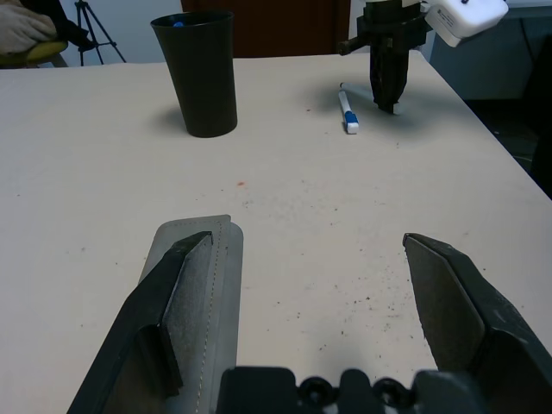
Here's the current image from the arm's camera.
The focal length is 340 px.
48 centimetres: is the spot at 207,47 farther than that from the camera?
no

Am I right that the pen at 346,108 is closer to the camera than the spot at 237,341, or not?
no

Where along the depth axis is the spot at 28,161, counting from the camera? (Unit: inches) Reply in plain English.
The camera sees the spot at 28,161 at a depth of 14.1 inches.

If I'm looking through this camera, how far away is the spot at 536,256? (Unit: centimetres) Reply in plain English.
From the viewpoint of this photo, the spot at 536,256 is 20.9 centimetres away.

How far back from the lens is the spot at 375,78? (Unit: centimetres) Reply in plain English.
The estimated depth of the spot at 375,78 from the camera is 37.3 centimetres.

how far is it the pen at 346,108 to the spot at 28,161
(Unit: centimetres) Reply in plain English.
The pen at 346,108 and the spot at 28,161 sit about 35.1 centimetres from each other.

